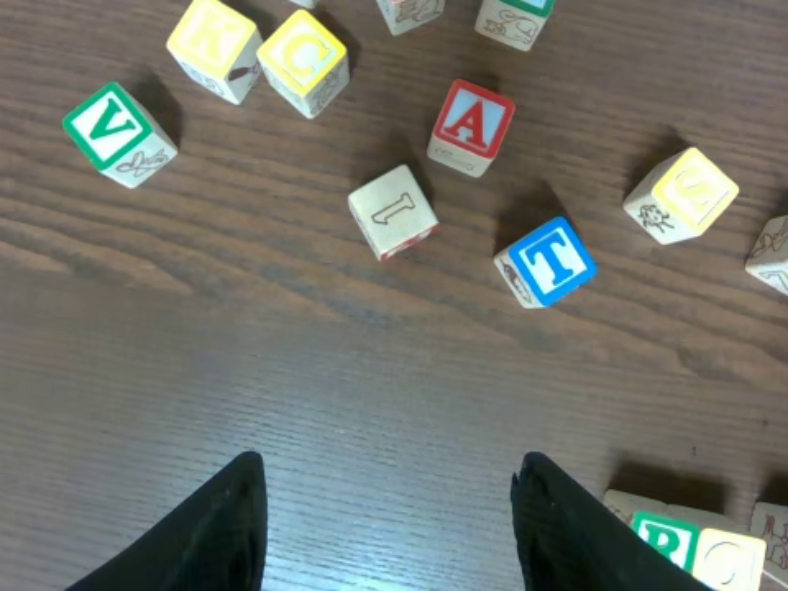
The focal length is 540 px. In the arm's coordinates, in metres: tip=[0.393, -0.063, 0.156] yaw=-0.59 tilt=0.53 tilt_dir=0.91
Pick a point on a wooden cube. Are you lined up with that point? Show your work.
Wooden cube: pixel (391, 210)
Spot straight below the gripper: (370, 389)
Error right in the image ≈ 0.007 m
Error up in the image ≈ 0.079 m
Image right, in the arm's axes = (cos(yaw), sin(yaw)) = (cos(-0.59), sin(-0.59)) = (0.831, -0.556)
Image up, in the arm's axes = (-sin(yaw), cos(yaw)) = (0.556, 0.831)
Move = error right × image right + error up × image up = 0.007 × (0.831, -0.556) + 0.079 × (0.556, 0.831) = (0.050, 0.062) m
New position = tip + move = (0.393, -0.063) + (0.050, 0.062) = (0.443, -0.001) m
Length of the move = √(0.050² + 0.062²) = 0.080 m
Lined up (within 0.02 m)? 0.080 ≥ 0.02, so no
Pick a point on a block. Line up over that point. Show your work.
Block: pixel (110, 125)
Spot straight below the gripper: (370, 389)
Error right in the image ≈ -0.115 m
Error up in the image ≈ 0.114 m
Image right, in the arm's axes = (cos(yaw), sin(yaw)) = (cos(-0.59), sin(-0.59)) = (0.831, -0.556)
Image up, in the arm's axes = (-sin(yaw), cos(yaw)) = (0.556, 0.831)
Move = error right × image right + error up × image up = -0.115 × (0.831, -0.556) + 0.114 × (0.556, 0.831) = (-0.032, 0.159) m
New position = tip + move = (0.393, -0.063) + (-0.032, 0.159) = (0.361, 0.096) m
Length of the move = √((-0.032)² + 0.159²) = 0.162 m
Already lined up (within 0.02 m)? 0.162 ≥ 0.02, so no
